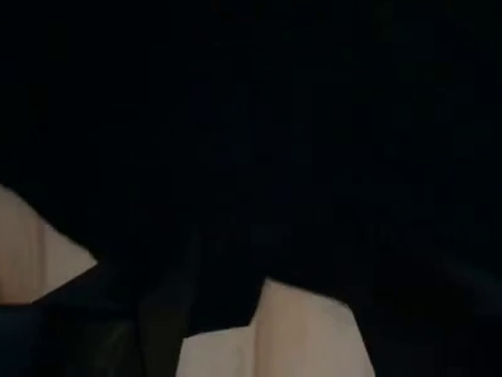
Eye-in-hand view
does the gripper need to shift right to line up with the black garment seen at (332, 111)
Reply YES or NO. YES.
How far is the black garment seen at (332, 111) in front of your fingers, counting only the gripper's forward direction in cm? 17.5 cm.
